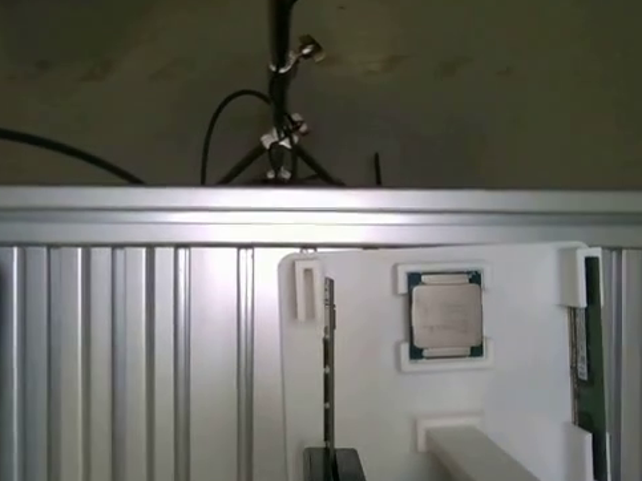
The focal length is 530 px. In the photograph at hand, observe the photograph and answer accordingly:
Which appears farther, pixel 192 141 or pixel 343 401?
pixel 192 141

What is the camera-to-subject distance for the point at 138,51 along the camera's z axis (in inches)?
47.39

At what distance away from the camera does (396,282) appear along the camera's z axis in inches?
12.70

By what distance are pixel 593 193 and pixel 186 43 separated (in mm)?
1081

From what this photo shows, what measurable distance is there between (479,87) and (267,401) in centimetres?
112.0

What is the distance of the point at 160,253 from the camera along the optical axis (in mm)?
323

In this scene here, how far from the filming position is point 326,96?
1229 millimetres

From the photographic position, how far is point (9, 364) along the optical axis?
0.31 meters

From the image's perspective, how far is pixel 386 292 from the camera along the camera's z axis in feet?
1.07

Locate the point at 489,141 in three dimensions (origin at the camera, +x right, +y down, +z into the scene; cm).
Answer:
(39.0, -22.8, 124.8)

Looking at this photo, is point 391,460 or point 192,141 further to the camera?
point 192,141

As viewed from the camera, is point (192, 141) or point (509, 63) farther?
point (509, 63)

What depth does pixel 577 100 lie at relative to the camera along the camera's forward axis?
127.9cm

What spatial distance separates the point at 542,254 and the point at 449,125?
962 millimetres

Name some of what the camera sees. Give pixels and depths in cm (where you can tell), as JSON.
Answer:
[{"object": "small silver processor chip", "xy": [445, 314], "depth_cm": 31.5}, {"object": "ribbed metal table", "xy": [134, 395], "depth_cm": 31.6}, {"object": "white holder", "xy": [507, 395], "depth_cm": 32.8}, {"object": "ram", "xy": [328, 355]}]

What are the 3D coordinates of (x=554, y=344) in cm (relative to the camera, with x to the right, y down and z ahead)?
(14.7, 6.6, 33.3)

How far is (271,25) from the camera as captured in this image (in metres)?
0.42

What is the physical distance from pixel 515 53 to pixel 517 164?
266 millimetres
